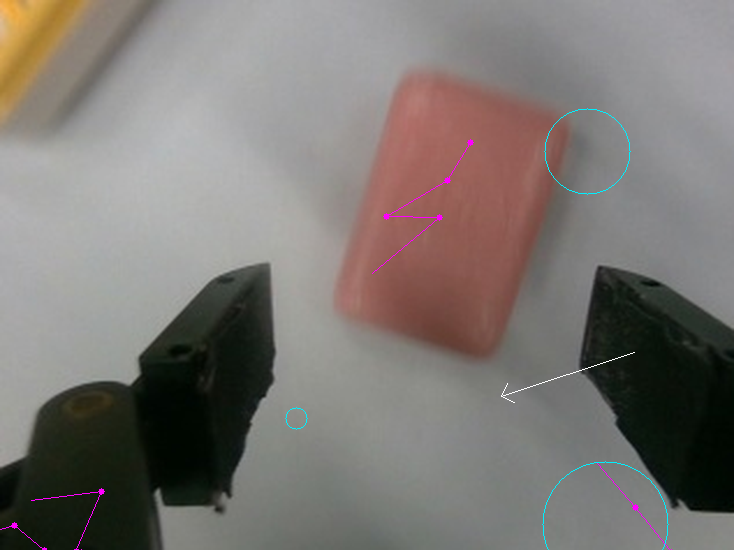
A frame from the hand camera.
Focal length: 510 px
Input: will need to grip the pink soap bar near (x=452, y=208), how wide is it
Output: The width across the pink soap bar near (x=452, y=208) works out to 5.1 cm.
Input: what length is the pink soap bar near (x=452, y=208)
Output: The maximum extent of the pink soap bar near (x=452, y=208) is roughly 7.3 cm.
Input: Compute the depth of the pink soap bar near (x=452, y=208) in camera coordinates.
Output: The camera depth at the pink soap bar near (x=452, y=208) is 14.4 cm.
